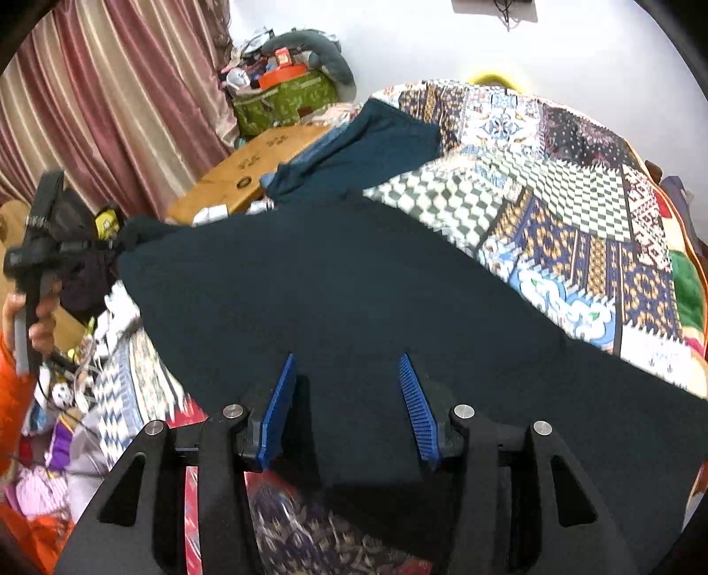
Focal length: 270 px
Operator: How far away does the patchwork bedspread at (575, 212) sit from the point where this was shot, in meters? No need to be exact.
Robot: 0.29
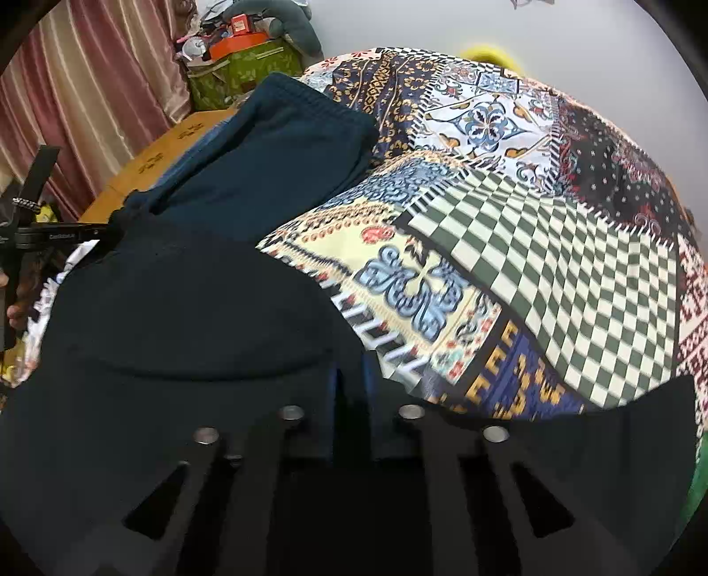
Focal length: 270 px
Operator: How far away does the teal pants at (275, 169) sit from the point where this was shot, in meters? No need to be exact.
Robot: 0.27
